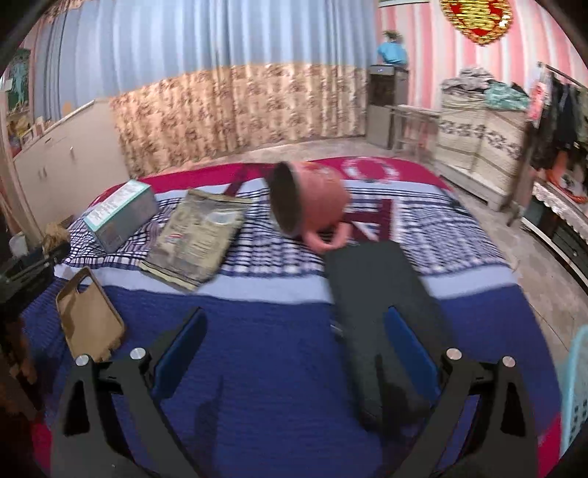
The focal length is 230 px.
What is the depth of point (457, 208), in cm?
27.0
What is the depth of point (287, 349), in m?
0.148
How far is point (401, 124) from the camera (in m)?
2.072
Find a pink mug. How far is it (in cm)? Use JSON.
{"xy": [309, 198], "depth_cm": 20.1}
